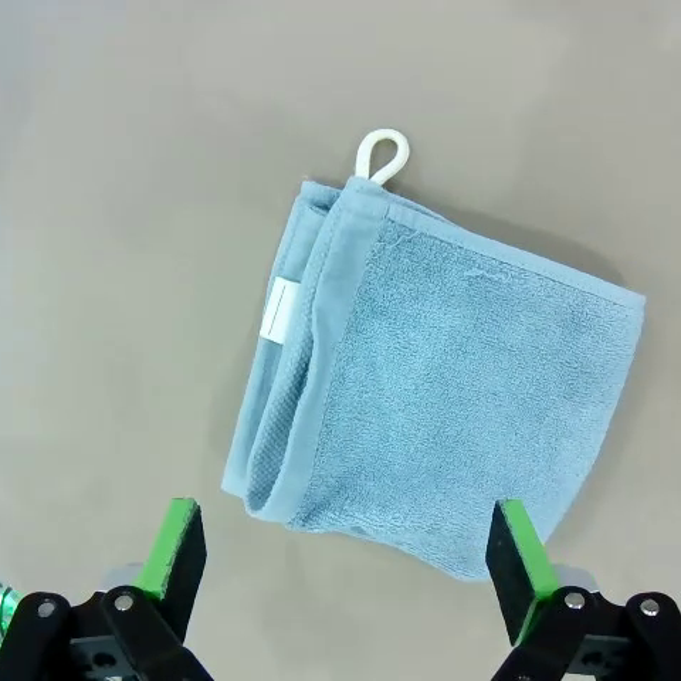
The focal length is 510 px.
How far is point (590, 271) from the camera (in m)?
0.234
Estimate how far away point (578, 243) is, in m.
0.232
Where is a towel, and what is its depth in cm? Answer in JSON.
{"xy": [440, 379], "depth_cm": 25.0}
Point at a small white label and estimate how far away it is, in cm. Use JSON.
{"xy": [275, 322], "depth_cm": 25.6}
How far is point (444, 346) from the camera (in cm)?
24.5
